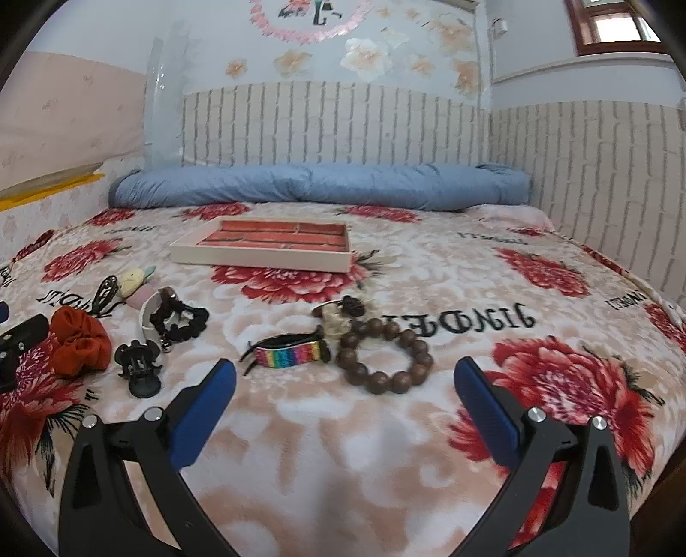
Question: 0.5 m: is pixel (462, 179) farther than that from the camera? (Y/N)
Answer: Y

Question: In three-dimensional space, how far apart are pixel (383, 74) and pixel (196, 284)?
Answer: 1.436 m

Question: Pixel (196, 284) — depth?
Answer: Close to 0.360 m.

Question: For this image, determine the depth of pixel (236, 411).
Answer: About 0.167 m.

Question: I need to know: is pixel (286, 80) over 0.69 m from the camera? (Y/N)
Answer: Y

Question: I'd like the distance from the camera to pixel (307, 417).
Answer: Approximately 0.172 m.

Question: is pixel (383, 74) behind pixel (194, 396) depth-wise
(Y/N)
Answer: Y

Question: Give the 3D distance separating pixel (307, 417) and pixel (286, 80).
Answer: Straight line: 1.525 m.

